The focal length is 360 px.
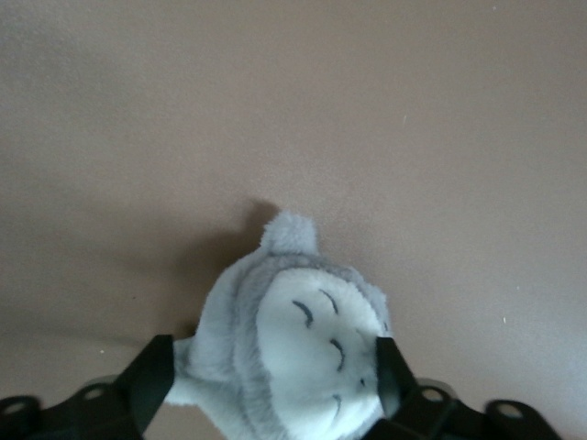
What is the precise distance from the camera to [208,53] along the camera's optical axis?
14.9cm

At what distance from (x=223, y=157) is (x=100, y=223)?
0.193 feet

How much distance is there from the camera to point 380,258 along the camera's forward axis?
199mm

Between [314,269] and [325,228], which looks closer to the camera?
[314,269]

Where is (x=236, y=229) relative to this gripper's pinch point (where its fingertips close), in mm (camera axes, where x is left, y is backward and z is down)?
(18, -4, -60)

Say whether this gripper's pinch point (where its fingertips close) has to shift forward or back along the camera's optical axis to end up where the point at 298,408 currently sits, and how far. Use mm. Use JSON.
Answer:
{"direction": "back", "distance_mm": 32}

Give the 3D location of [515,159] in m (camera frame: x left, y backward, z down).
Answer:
(-0.136, -0.219, -0.040)

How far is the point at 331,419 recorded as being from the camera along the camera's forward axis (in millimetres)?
133

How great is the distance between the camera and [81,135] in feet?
0.459

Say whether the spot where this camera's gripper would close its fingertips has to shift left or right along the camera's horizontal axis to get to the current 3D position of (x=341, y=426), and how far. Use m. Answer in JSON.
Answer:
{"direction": "right", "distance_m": 0.028}

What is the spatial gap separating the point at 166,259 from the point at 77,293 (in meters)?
0.039

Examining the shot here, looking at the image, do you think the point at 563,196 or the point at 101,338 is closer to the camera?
the point at 101,338

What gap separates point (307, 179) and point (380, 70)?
0.215 feet

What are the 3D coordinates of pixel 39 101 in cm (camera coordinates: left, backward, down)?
(9.7, -13.3, -4.6)

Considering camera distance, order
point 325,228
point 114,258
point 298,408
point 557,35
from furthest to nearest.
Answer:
1. point 557,35
2. point 325,228
3. point 114,258
4. point 298,408

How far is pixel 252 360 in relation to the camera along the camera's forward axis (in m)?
0.136

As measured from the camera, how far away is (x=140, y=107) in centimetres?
14.5

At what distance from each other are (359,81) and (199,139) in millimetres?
83

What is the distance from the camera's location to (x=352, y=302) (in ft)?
0.470

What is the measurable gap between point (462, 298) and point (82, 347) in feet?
0.704

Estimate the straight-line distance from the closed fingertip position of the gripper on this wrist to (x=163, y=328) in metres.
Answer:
0.054

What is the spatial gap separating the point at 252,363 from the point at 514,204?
19.2cm

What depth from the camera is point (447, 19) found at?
0.600 feet

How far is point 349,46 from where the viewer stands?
0.556 ft

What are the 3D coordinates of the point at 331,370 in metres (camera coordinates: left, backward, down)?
(-0.013, -0.136, 0.056)

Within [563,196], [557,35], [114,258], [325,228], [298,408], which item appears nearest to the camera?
[298,408]

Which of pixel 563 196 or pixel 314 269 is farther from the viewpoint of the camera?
pixel 563 196
